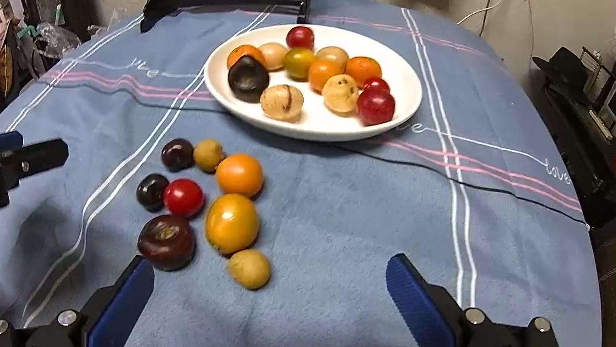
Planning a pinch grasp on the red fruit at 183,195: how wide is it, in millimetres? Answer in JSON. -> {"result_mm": 31}
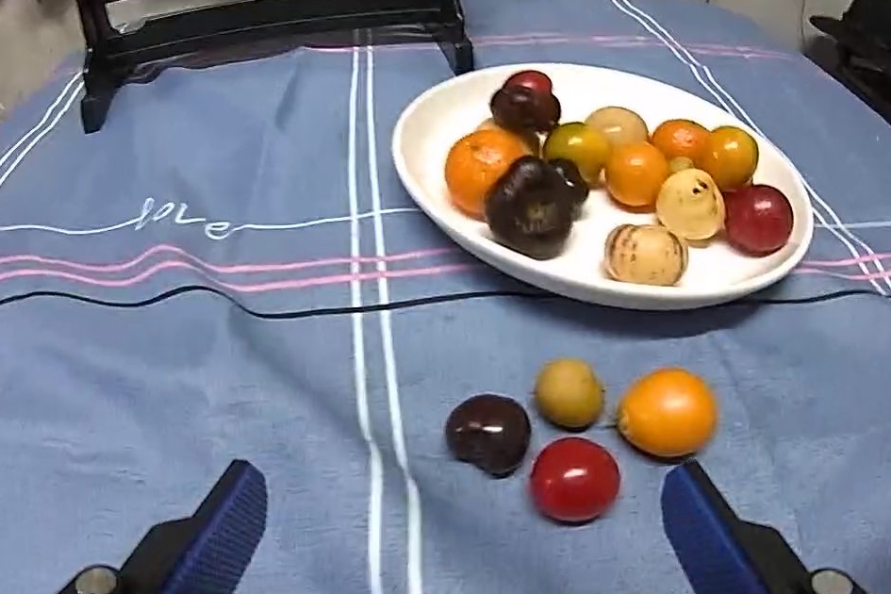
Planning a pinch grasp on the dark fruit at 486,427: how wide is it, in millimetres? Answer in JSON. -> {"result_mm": 32}
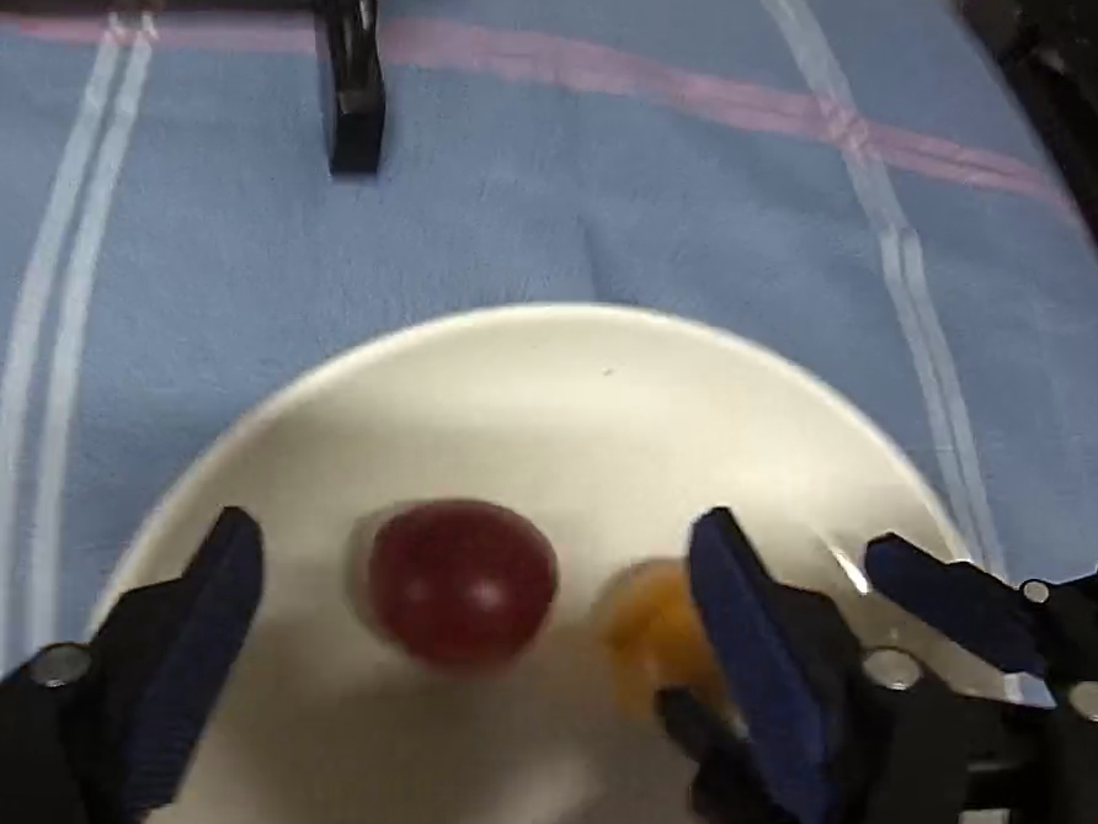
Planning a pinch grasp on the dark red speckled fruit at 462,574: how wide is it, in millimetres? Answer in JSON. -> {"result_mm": 39}
